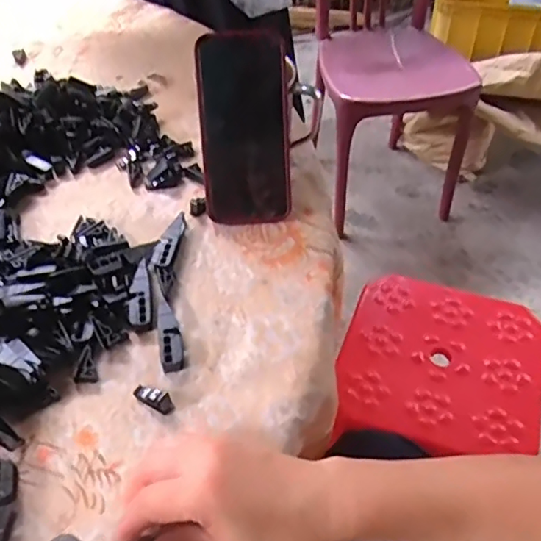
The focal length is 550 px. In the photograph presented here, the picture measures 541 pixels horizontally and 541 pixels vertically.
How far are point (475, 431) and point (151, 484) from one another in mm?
508

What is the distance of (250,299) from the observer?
450 millimetres

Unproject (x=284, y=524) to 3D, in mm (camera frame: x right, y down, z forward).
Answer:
(7, 136, 296)

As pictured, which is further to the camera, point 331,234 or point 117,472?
point 331,234

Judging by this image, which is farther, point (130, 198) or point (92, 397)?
point (130, 198)

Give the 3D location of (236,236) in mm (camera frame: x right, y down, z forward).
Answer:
(-30, -30, 494)

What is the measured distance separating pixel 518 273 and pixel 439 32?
0.68 meters

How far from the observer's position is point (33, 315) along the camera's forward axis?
420 mm

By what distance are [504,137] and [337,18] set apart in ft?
2.38

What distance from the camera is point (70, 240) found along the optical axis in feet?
1.55

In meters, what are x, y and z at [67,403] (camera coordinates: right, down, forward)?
(-0.143, 0.093, 0.390)

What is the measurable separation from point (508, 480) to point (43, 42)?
0.71 meters

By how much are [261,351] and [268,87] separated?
0.22m

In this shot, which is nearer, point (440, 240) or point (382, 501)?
point (382, 501)

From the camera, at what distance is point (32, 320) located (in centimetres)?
42.0

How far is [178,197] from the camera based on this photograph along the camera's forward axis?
52.6cm

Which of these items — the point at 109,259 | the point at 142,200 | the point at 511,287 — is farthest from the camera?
the point at 511,287

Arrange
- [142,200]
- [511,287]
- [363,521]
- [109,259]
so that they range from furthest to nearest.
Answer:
[511,287] → [142,200] → [109,259] → [363,521]

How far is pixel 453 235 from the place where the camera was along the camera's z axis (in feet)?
4.74

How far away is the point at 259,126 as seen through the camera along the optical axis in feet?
1.56

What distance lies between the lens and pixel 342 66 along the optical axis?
1217 mm

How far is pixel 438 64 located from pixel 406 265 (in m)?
0.49

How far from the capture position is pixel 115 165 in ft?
1.82
